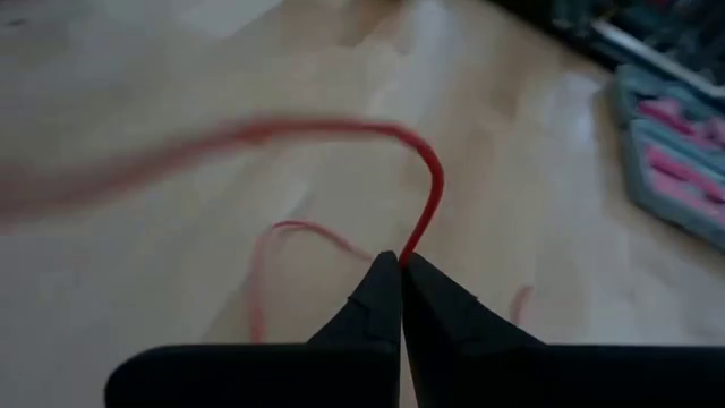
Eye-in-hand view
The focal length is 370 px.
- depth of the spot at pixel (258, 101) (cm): 27.0
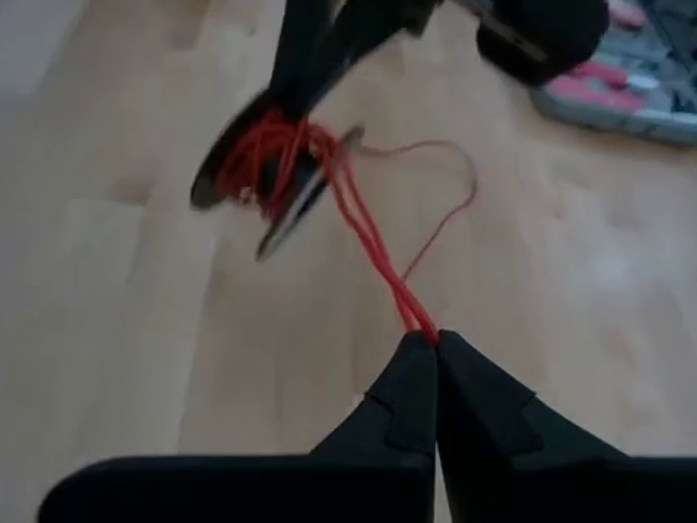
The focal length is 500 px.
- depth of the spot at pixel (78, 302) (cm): 26.6
